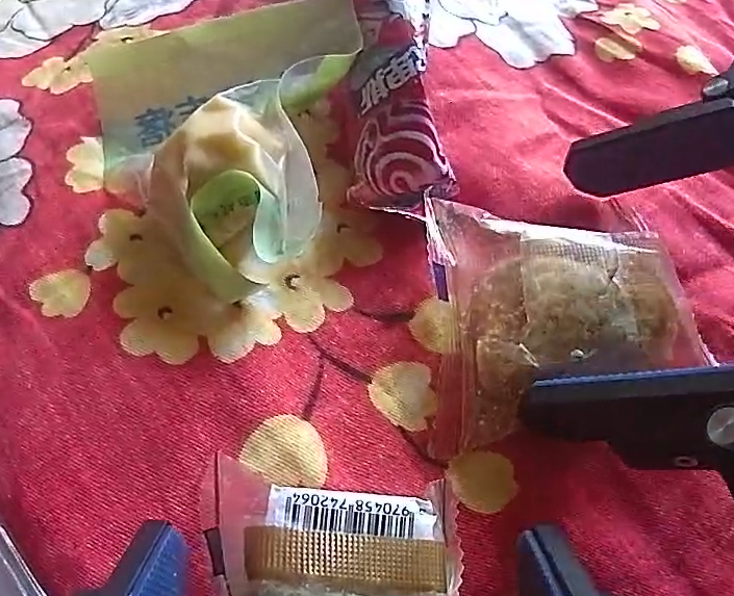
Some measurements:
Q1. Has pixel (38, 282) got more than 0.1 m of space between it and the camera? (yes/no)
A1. Yes.

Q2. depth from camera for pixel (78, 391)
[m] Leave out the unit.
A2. 0.134

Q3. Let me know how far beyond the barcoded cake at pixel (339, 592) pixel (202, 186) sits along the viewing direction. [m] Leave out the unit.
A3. 0.039

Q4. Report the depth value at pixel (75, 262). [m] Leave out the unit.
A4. 0.152

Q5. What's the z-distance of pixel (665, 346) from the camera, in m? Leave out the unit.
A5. 0.136

